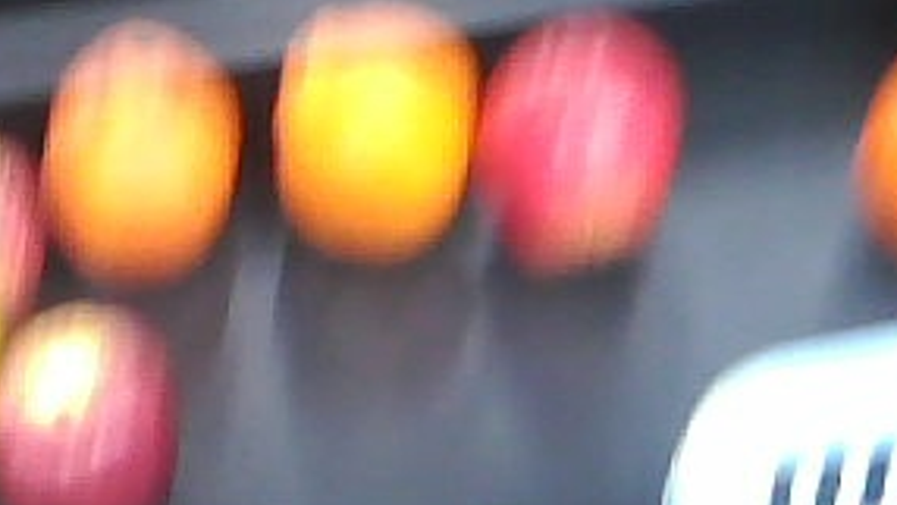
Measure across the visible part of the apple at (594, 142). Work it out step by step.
True size ≈ 9.6 cm
Edges: (478, 142), (682, 142)
Size in the image = 682 − 478 = 204 px
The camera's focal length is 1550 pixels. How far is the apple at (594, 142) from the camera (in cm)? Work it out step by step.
Distance from the camera = focal length × true size / size in the image = 1550 × 9.6 / 204 = 72.9 cm
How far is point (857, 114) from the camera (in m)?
0.847
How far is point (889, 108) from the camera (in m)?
0.728
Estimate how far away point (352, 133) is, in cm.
71.1
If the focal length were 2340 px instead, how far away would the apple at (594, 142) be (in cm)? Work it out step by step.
Distance from the camera = focal length × true size / size in the image = 2340 × 9.6 / 204 = 110.1 cm
